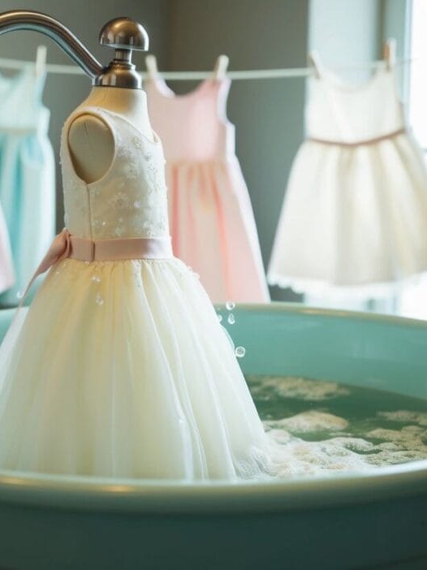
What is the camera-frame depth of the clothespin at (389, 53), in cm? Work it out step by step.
Edge pixels: (390, 38), (389, 68)
True span across the line of sight ≈ 5.3 cm
Span in the image = √((390 - 389)² + (68 - 38)²) = 30 px
Focal length ≈ 860 px
Distance from the camera = focal length · true span / span in the image = 860 · 5.3 / 30 = 151.9 cm
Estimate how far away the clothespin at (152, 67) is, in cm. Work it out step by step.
Edge pixels: (148, 54), (153, 80)
True span across the line of sight ≈ 5.3 cm
Span in the image = √((153 - 148)² + (80 - 54)²) = 26 px
Distance from the camera = focal length · true span / span in the image = 860 · 5.3 / 26 = 175.3 cm
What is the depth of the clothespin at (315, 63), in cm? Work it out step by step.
Edge pixels: (313, 51), (317, 78)
True span across the line of sight ≈ 5.0 cm
Span in the image = √((317 - 313)² + (78 - 51)²) = 27 px
Distance from the camera = focal length · true span / span in the image = 860 · 5.0 / 27 = 159.3 cm
